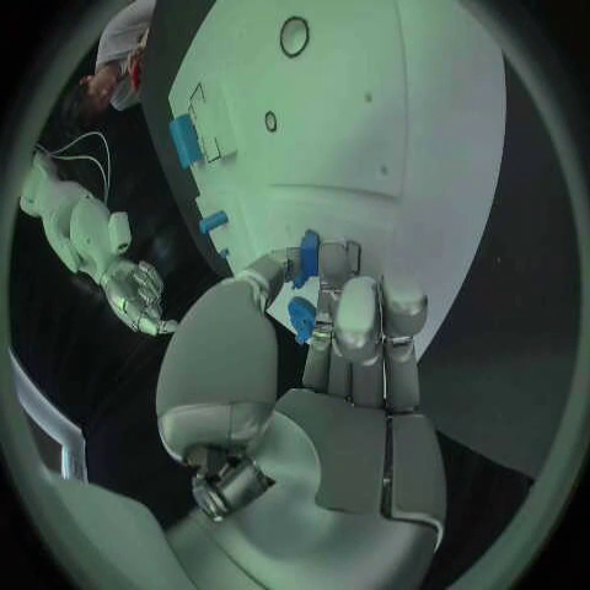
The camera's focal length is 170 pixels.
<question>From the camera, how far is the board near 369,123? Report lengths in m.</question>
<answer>approximately 0.060 m</answer>
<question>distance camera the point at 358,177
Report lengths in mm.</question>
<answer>approximately 81 mm</answer>
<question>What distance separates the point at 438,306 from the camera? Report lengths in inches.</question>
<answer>approximately 3.7 in</answer>
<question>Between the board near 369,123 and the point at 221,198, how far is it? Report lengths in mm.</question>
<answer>approximately 205 mm</answer>
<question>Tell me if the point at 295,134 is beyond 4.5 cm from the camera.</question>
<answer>yes</answer>
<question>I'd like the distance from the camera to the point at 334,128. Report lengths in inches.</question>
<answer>approximately 2.8 in</answer>
